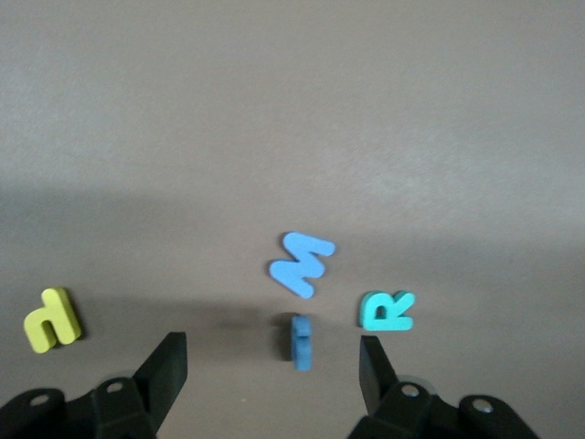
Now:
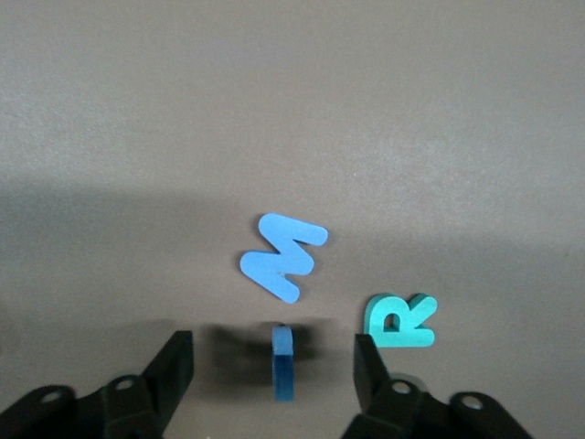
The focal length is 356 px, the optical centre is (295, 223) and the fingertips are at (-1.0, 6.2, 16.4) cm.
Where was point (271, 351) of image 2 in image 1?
[291, 335]
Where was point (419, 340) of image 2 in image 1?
[400, 325]
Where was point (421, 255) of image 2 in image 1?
[404, 261]
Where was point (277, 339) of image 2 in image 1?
[296, 326]
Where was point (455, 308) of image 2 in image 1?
[429, 301]
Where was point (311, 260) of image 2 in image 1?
[322, 266]
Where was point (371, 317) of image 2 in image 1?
[365, 309]
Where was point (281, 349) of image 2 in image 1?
[302, 331]
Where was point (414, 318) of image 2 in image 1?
[397, 309]
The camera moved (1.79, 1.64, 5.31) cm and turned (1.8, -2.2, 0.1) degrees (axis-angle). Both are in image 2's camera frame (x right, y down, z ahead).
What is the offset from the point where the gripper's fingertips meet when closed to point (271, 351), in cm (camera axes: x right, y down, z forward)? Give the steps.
In image 1: (291, 335)
Lens distortion: small
Without the rotation = (291, 335) rotated by (-1.8, 2.2, -0.1) degrees = (305, 347)
Parallax in x = 305 - 271 = 34 px
Pixels from centre = 305 - 295 = 10 px
Depth = (focal length * move right - pixels from centre * move ahead) / parallax = (356 * 1.79 - 10 * 5.31) / 34 = (637.24 - 53.1) / 34 = 584.14 / 34 = 17.2 cm
Right of the camera = (x - centre x) * depth / focal length = (271 - 295) * 17.2 / 356 = -1.2 cm
Down from the camera = (y - centre y) * depth / focal length = (351 - 223) * 17.2 / 356 = 6.2 cm
From the fingertips = (right, down, depth) - fingertips = (-1.2, 6.2, 17.2) - (-1.0, 6.2, 16.4) = (-0.2, 0.0, 0.8) cm
Between the fingers? maybe
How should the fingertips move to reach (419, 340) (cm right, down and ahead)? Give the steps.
In image 1: (400, 325)
Lens distortion: small
Without the rotation = (400, 325) rotated by (-1.8, 2.2, -0.1) degrees = (416, 338)
Parallax in x = 416 - 419 = -3 px, too small to triangulate
Estimated depth: about 17.3 cm
Right of the camera = (x - centre x) * depth / focal length = (419 - 295) * 17.3 / 356 = 6.0 cm
Down from the camera = (y - centre y) * depth / focal length = (340 - 223) * 17.3 / 356 = 5.7 cm
From the fingertips = (right, down, depth) - fingertips = (6.0, 5.7, 17.3) - (-1.0, 6.2, 16.4) = (7.0, -0.5, 0.9) cm
Between the fingers? no
